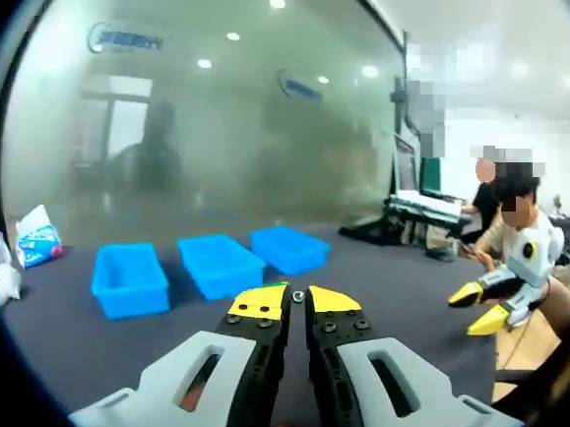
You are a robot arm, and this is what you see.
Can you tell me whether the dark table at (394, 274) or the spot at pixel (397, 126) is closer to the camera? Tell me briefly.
the dark table at (394, 274)
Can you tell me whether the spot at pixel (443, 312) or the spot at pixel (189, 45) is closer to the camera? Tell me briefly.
the spot at pixel (443, 312)
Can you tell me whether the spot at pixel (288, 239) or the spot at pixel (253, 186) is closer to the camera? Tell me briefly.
the spot at pixel (288, 239)
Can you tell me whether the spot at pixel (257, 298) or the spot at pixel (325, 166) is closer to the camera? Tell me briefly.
the spot at pixel (257, 298)
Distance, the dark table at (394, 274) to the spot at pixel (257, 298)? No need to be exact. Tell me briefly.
Somewhere around 45 cm.
